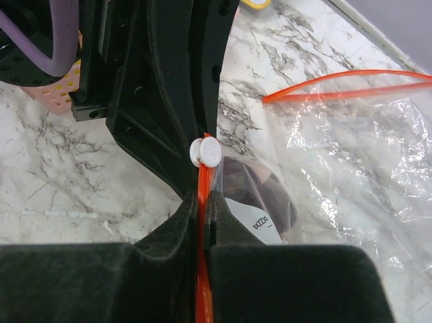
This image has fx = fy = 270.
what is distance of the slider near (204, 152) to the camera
approximately 13.4 centimetres
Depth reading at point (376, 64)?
approximately 45.4 centimetres
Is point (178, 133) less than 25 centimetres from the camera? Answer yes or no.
yes
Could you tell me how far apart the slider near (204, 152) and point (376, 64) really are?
approximately 45.7 centimetres
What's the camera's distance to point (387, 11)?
approximately 46.0 centimetres
